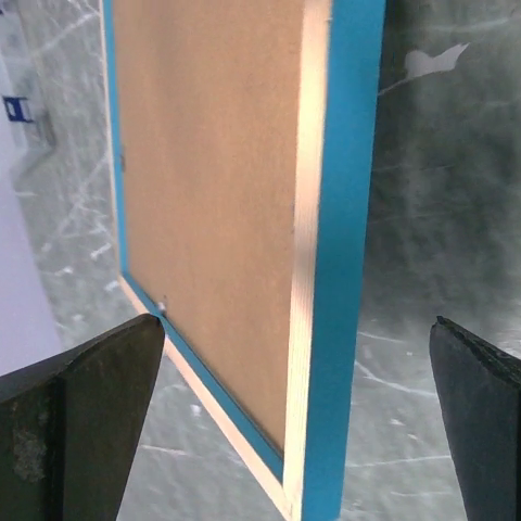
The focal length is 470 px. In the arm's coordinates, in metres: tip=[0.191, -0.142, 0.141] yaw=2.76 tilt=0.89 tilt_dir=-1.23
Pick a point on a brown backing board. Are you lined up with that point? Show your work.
Brown backing board: pixel (207, 51)
Spot straight below the gripper: (308, 312)
Error right in the image ≈ -0.103 m
Error up in the image ≈ 0.096 m
Image right, in the arm's axes = (cos(yaw), sin(yaw)) = (cos(2.76), sin(2.76)) = (-0.928, 0.372)
Image up, in the arm's axes = (-sin(yaw), cos(yaw)) = (-0.372, -0.928)
Move = error right × image right + error up × image up = -0.103 × (-0.928, 0.372) + 0.096 × (-0.372, -0.928) = (0.060, -0.127) m
Goal = tip + move = (0.191, -0.142) + (0.060, -0.127) = (0.251, -0.269) m
Distance to move = √(0.060² + (-0.127)²) = 0.140 m
Lined up (within 0.02 m)? 0.140 ≥ 0.02, so no
